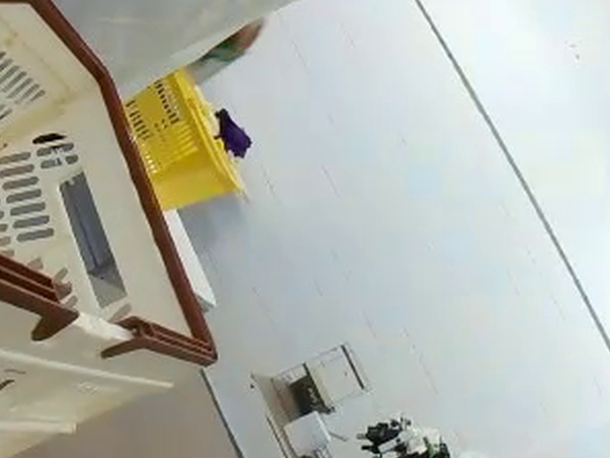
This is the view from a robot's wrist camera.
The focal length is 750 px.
| depth at the spot at pixel [257, 233] | 4.54m |
| viewer distance to the spot at pixel [506, 11] | 4.48m |
| the spot at pixel [520, 378] z-depth | 4.16m |
